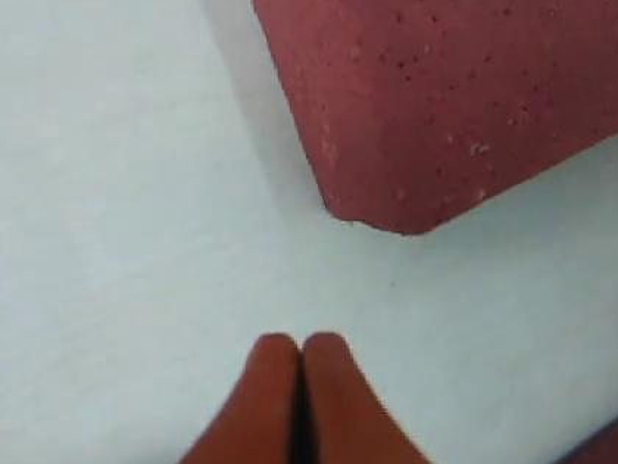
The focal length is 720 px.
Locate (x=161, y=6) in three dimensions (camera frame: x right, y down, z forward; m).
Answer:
(-0.040, -0.061, 0.194)

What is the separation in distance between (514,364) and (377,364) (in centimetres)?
5.5

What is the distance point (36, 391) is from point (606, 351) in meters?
0.200

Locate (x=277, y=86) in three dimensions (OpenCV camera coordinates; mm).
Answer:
(-9, -43, 210)

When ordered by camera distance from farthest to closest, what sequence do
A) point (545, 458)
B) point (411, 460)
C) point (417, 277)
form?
1. point (545, 458)
2. point (417, 277)
3. point (411, 460)

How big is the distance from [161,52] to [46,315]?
77mm

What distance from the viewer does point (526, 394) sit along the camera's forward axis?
0.260 m

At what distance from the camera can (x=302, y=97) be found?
0.653 ft

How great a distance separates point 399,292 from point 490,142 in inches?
2.89

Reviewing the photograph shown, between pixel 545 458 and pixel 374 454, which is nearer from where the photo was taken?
pixel 374 454

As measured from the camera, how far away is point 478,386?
0.825 ft

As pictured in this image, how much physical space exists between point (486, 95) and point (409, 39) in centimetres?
2.4

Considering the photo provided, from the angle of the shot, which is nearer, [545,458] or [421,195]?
[421,195]

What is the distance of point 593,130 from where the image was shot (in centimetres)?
18.6

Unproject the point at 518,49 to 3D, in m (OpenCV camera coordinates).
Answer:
(0.051, -0.044, 0.176)

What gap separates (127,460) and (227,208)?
75mm

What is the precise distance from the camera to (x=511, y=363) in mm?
257

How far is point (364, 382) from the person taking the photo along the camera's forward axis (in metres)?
0.099

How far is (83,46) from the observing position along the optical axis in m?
0.187

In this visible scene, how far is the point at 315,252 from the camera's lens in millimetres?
221

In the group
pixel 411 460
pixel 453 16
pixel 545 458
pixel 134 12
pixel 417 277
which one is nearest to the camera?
pixel 411 460

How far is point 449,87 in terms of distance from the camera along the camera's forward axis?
0.170 m

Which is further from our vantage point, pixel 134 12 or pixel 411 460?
pixel 134 12
